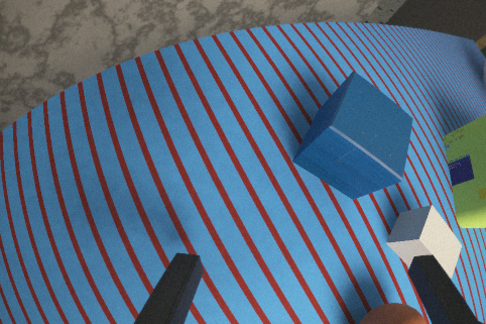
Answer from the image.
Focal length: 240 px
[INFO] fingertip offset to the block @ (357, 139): right: 2.1 centimetres, up: 4.4 centimetres and forward: 3.1 centimetres
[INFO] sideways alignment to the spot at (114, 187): left: 9.6 centimetres
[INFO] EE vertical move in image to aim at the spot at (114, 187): up
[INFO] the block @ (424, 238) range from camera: 12.1 centimetres
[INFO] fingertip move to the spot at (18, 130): left: 17.6 centimetres, up: 6.5 centimetres and forward: 1.8 centimetres
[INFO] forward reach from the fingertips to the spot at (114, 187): 2.1 centimetres
